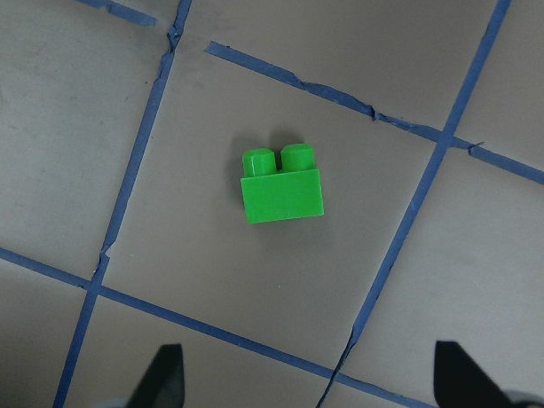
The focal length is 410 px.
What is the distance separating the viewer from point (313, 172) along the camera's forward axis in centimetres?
31.9

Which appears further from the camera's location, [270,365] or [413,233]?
[270,365]

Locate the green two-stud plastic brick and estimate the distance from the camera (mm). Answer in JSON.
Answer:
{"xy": [281, 185], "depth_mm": 321}

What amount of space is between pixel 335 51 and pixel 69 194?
0.851 feet

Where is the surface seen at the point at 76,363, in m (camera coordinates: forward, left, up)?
(0.398, 0.189, -0.154)

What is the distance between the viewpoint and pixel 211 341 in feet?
1.27

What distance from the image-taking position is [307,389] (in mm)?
391

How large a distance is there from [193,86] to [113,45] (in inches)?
2.89

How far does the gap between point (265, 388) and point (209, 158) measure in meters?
0.22

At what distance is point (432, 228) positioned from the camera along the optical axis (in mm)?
355

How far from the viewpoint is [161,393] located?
4.67 inches

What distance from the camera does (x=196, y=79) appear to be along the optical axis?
1.116 ft

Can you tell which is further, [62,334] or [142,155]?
[62,334]

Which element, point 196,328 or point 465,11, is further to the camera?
point 196,328

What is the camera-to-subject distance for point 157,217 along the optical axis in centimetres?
36.5

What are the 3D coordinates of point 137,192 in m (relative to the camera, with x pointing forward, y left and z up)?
(0.361, 0.117, 0.010)

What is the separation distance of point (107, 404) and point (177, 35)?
1.156ft

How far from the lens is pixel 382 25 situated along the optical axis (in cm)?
32.5
